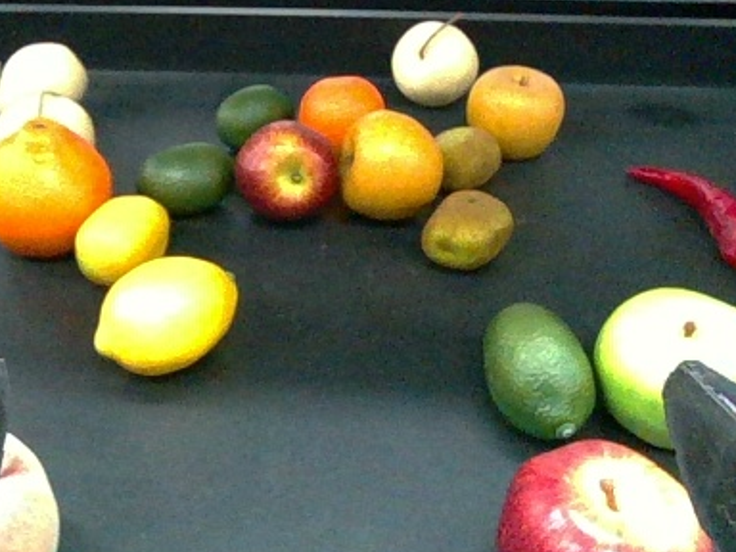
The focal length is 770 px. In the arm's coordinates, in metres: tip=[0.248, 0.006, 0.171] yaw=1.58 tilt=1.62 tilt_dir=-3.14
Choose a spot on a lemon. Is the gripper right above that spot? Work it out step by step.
Lemon: pixel (165, 315)
Spot straight below the gripper: below the image
Offset right in the image ≈ -0.077 m
Offset up in the image ≈ 0.308 m
Image right, in the arm's axes = (cos(yaw), sin(yaw)) = (cos(1.58), sin(1.58)) = (-0.009, 1.000)
Image up, in the arm's axes = (-sin(yaw), cos(yaw)) = (-1.000, -0.009)
Move = offset right · image right + offset up · image up = -0.077 · (-0.009, 1.000) + 0.308 · (-1.000, -0.009) = (-0.307, -0.080) m
Goal = tip + move = (0.248, 0.006) + (-0.307, -0.080) = (-0.059, -0.074) m
Length of the move = √((-0.307)² + (-0.080)²) = 0.317 m
Lined up (within 0.02 m)? 0.317 ≥ 0.02, so no
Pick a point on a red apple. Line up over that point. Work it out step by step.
Red apple: pixel (604, 549)
Spot straight below the gripper: below the image
Offset right in the image ≈ 0.114 m
Offset up in the image ≈ 0.119 m
Image right, in the arm's axes = (cos(yaw), sin(yaw)) = (cos(1.58), sin(1.58)) = (-0.009, 1.000)
Image up, in the arm's axes = (-sin(yaw), cos(yaw)) = (-1.000, -0.009)
Move = offset right · image right + offset up · image up = 0.114 · (-0.009, 1.000) + 0.119 · (-1.000, -0.009) = (-0.120, 0.113) m
Goal = tip + move = (0.248, 0.006) + (-0.120, 0.113) = (0.128, 0.119) m
Length of the move = √((-0.120)² + 0.113²) = 0.165 m
Lined up already (within 0.02 m)? 0.165 ≥ 0.02, so no
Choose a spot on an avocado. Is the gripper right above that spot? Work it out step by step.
Avocado: pixel (537, 367)
Spot straight below the gripper: below the image
Offset right in the image ≈ 0.133 m
Offset up in the image ≈ 0.258 m
Image right, in the arm's axes = (cos(yaw), sin(yaw)) = (cos(1.58), sin(1.58)) = (-0.009, 1.000)
Image up, in the arm's axes = (-sin(yaw), cos(yaw)) = (-1.000, -0.009)
Move = offset right · image right + offset up · image up = 0.133 · (-0.009, 1.000) + 0.258 · (-1.000, -0.009) = (-0.259, 0.131) m
Goal = tip + move = (0.248, 0.006) + (-0.259, 0.131) = (-0.011, 0.137) m
Length of the move = √((-0.259)² + 0.131²) = 0.290 m
Lined up (within 0.02 m)? 0.290 ≥ 0.02, so no
